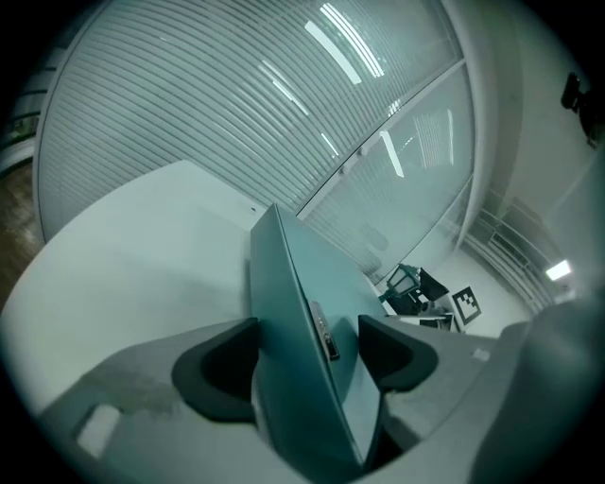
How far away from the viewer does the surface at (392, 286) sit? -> 11.9 inches
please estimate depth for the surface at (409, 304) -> 30.8 inches
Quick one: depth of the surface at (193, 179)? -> 9.5 inches
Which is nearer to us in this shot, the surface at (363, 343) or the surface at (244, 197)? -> The surface at (363, 343)
